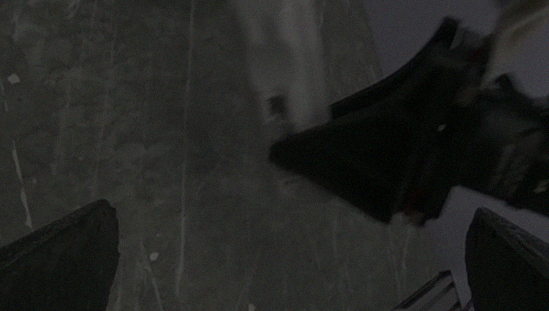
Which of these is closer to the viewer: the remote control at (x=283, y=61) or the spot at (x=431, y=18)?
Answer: The remote control at (x=283, y=61).
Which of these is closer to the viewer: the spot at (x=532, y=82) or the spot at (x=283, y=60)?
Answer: The spot at (x=283, y=60).
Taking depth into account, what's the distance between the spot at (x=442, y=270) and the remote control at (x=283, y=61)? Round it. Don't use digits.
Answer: Sixty-one centimetres.
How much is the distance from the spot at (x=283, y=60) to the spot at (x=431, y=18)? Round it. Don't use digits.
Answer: Fifty-nine centimetres.
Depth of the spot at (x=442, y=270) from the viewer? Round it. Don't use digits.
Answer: Eighty-four centimetres.
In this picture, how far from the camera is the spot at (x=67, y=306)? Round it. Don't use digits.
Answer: Eleven centimetres.
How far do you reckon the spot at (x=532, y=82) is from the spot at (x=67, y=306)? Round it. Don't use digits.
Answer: Seventy-seven centimetres.
